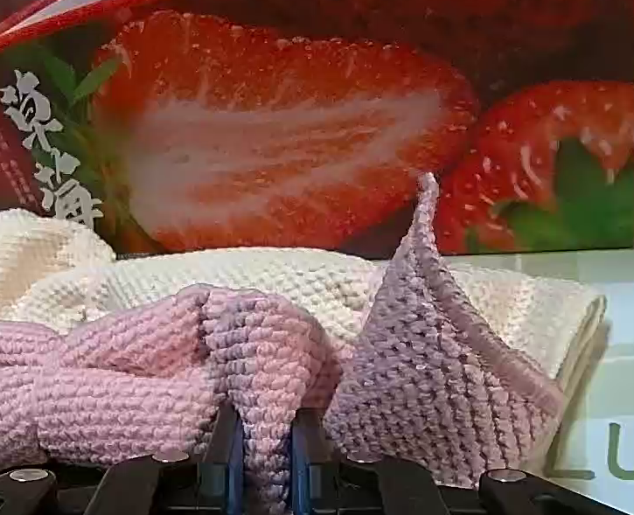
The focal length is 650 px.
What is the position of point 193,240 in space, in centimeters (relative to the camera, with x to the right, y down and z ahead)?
(-5.6, -0.8, 29.4)

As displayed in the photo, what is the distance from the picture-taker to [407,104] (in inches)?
8.88

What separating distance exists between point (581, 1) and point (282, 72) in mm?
108

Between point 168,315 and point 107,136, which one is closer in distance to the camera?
point 168,315

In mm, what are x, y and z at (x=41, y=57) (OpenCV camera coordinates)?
(-115, -85, 249)

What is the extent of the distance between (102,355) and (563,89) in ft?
0.554

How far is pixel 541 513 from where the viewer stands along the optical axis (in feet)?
0.266

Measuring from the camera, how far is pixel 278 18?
21.7cm

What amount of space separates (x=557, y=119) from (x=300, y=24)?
9.5 centimetres

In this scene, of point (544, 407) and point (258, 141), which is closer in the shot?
point (544, 407)

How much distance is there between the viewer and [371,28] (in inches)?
8.31

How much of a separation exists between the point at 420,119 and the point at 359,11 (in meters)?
0.044

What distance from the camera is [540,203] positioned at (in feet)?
0.777

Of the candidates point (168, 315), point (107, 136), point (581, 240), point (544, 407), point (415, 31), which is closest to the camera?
point (544, 407)

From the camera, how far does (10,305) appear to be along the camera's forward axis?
0.268 metres

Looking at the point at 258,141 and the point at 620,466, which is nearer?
the point at 620,466

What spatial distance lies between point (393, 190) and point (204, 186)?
8.0 cm

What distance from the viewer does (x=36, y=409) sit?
15.4 cm

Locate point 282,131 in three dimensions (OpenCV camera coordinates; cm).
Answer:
(-1.3, -4.8, 24.6)

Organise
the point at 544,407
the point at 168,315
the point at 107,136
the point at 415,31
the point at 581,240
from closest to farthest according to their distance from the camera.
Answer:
the point at 544,407 → the point at 168,315 → the point at 415,31 → the point at 581,240 → the point at 107,136

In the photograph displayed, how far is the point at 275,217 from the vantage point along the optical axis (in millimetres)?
273

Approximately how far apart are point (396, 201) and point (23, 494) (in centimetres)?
19.6

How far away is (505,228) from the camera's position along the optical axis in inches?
9.79
